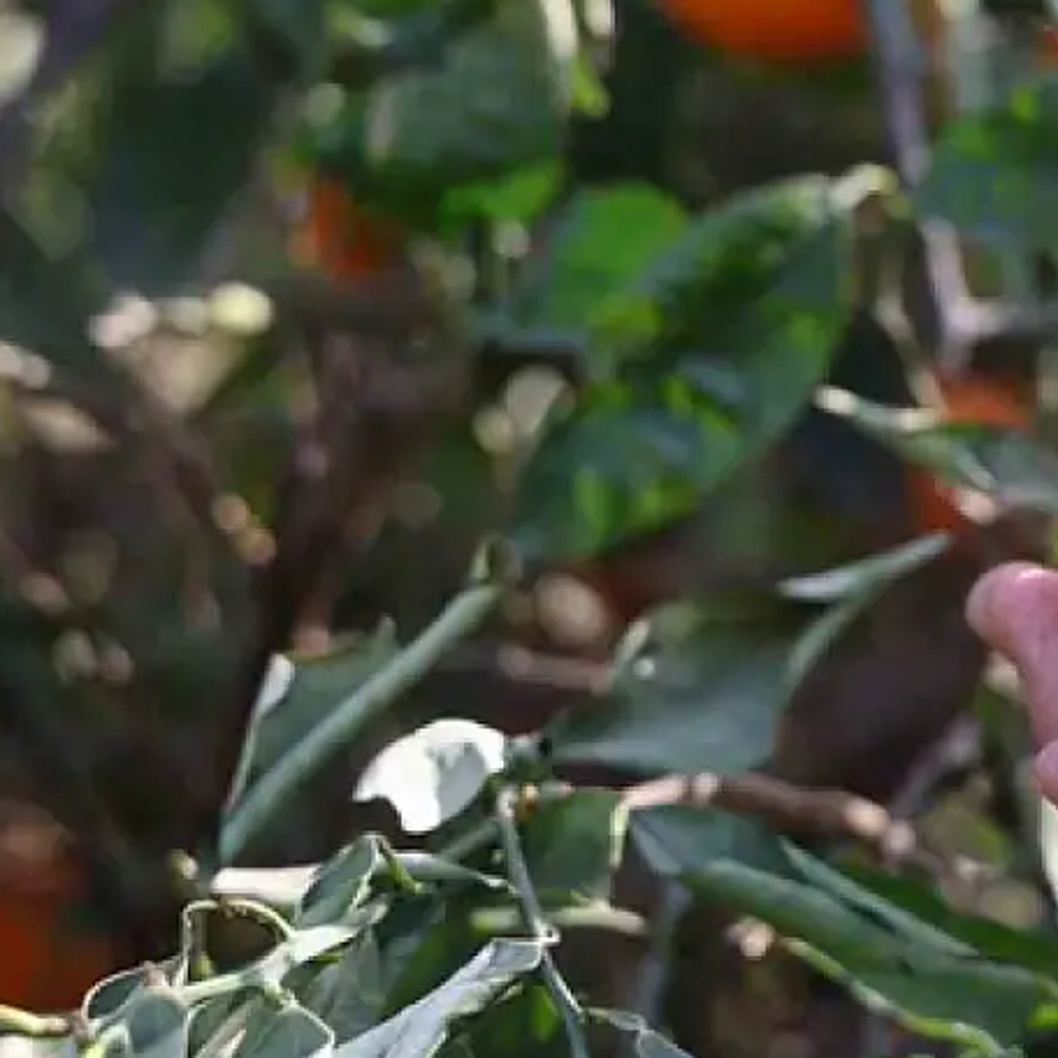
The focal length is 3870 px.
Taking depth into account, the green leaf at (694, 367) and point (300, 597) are 0.173 metres apart.
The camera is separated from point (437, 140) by 0.758 metres.
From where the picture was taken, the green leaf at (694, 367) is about 0.707 metres away.
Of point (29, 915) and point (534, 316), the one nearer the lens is point (534, 316).
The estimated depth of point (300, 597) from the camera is 0.843 metres.
